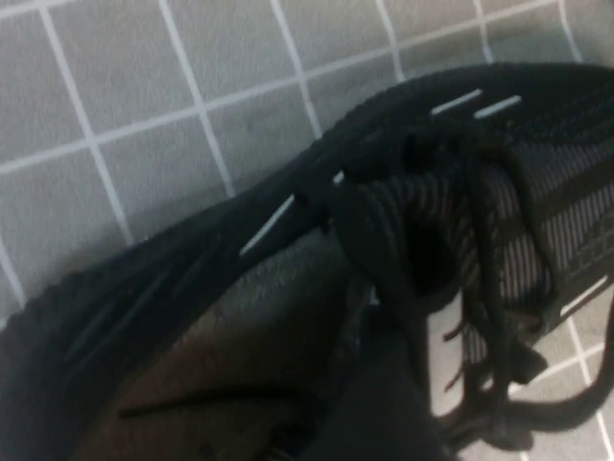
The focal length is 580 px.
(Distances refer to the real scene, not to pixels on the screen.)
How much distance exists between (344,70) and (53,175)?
0.368 ft

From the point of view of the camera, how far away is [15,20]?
19.4 centimetres

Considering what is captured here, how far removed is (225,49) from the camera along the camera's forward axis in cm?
21.1

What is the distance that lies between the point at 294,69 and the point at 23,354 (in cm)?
13.4

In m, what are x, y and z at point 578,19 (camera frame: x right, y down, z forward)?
(0.118, -0.092, 0.246)

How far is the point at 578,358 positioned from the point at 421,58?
0.142 m

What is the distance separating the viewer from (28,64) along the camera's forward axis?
0.195 metres

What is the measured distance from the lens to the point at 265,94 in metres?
0.214

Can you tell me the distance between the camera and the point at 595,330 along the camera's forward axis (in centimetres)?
24.8

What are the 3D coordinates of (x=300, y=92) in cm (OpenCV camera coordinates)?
(0.1, -5.4, 21.7)

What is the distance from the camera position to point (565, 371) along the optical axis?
24.5 cm

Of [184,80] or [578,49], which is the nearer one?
[184,80]

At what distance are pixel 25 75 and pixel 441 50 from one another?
154 mm

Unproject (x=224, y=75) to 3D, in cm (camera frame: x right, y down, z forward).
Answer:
(-2.7, -5.9, 21.1)

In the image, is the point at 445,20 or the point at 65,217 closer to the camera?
the point at 65,217

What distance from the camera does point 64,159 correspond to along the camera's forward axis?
19.8cm

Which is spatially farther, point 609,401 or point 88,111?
point 609,401

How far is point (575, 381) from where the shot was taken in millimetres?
246

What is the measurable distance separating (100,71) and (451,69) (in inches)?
5.03

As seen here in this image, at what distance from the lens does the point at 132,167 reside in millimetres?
203

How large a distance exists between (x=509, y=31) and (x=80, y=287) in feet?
0.633
